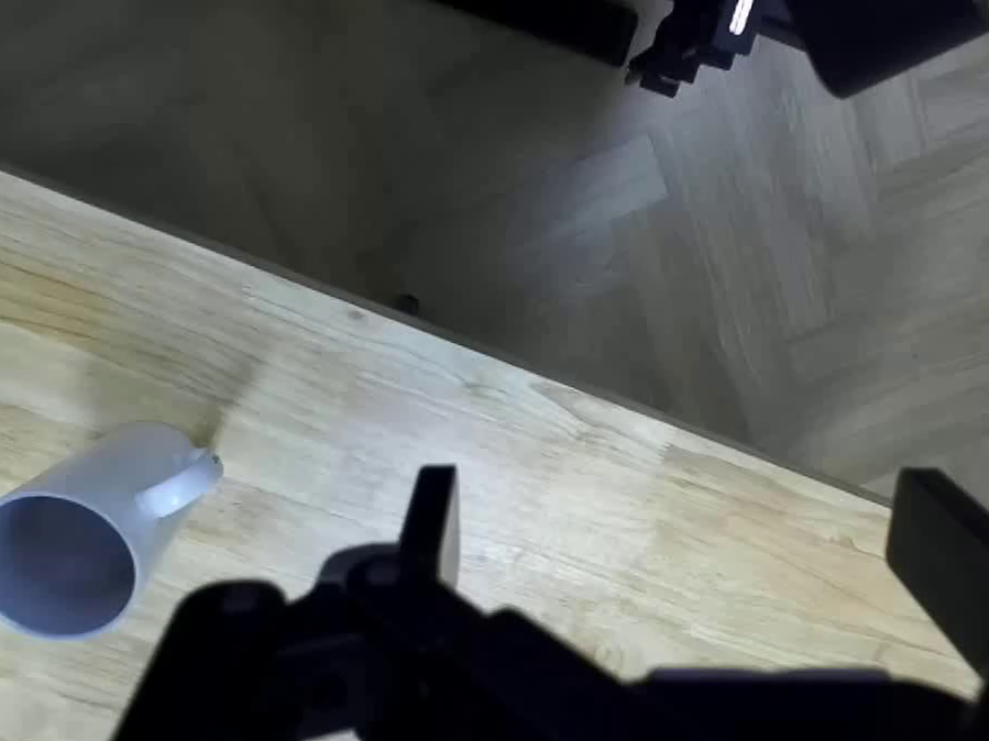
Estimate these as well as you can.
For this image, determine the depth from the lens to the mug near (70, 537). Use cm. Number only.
46.9
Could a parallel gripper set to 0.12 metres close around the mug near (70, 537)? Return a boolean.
true
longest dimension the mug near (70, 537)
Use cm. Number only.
13.6
